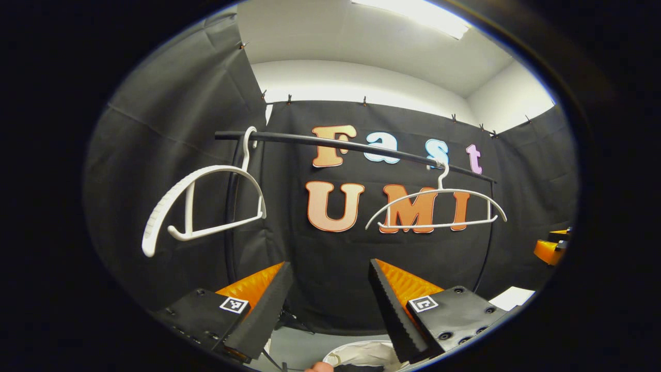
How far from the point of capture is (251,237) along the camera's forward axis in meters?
0.882

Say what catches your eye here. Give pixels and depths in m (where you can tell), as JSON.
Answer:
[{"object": "black rail", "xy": [361, 147], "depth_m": 0.328}, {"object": "white sheet", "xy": [510, 298]}]

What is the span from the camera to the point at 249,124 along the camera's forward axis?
2.861 feet

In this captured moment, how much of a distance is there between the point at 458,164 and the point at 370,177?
71.4 cm

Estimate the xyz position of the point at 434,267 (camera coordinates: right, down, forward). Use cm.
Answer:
(69.7, 60.4, 82.8)

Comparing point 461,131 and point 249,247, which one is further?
point 461,131

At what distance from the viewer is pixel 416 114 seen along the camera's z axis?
1081 millimetres

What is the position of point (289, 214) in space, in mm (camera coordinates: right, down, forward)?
(-258, 192, 1021)

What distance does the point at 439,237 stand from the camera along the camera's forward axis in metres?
0.858

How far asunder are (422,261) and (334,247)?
1.924ft

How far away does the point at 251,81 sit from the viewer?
73.2 cm

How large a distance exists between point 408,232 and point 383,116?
0.951m

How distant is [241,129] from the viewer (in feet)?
2.598

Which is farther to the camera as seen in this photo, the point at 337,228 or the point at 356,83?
the point at 356,83

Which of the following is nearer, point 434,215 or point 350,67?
point 434,215

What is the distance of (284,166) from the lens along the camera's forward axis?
1060 millimetres

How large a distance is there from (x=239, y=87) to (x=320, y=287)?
1454 mm

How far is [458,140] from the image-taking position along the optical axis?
0.993m
